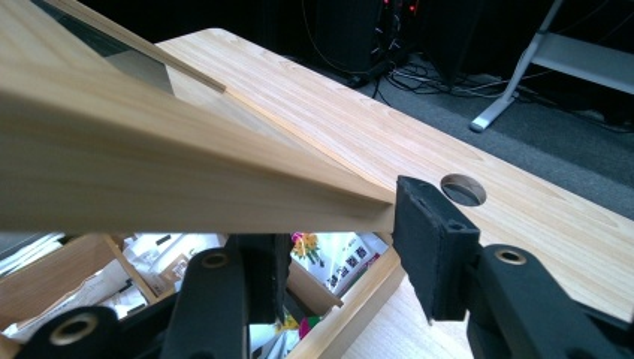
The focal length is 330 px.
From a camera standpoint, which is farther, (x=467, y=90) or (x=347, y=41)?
(x=467, y=90)

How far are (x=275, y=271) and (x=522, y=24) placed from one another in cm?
212.2

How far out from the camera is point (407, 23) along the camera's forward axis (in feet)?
6.104

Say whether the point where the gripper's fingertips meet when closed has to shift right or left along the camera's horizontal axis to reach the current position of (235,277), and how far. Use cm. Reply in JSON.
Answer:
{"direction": "left", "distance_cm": 2.5}

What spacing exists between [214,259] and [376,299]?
0.162 metres

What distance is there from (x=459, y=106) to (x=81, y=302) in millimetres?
1858

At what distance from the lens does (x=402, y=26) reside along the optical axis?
184.1 centimetres

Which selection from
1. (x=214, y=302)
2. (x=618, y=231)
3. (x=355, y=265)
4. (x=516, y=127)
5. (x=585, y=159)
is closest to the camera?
(x=214, y=302)

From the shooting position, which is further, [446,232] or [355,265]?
[355,265]

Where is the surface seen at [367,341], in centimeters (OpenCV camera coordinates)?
(3.7, 11.9, 23.7)

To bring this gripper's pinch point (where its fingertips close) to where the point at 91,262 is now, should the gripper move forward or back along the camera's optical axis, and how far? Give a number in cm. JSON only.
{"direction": "forward", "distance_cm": 9.6}

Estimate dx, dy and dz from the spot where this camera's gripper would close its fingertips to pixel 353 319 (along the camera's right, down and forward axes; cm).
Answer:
(1.2, 7.1, 6.7)

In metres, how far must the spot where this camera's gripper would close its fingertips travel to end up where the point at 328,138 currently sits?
0.299

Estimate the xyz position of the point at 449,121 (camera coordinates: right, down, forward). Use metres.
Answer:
(0.672, -0.290, 1.639)

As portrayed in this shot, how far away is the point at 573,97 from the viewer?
68.76 inches

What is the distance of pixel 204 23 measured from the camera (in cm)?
137.2

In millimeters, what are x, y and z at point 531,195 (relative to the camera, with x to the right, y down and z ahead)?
(238, 18, 358)

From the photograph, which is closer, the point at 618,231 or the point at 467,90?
the point at 618,231

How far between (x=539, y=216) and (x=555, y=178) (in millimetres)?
1315

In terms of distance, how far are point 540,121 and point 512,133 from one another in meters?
0.233

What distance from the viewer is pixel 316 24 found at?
1.537 meters

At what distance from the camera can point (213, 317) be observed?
0.176ft

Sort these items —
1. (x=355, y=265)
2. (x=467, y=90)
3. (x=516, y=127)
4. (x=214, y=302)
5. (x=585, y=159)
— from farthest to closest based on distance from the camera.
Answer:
(x=467, y=90), (x=516, y=127), (x=585, y=159), (x=355, y=265), (x=214, y=302)

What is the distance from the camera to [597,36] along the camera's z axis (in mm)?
1524

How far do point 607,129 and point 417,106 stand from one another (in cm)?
98.5

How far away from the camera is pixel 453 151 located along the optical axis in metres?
0.406

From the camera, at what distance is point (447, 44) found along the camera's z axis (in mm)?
1619
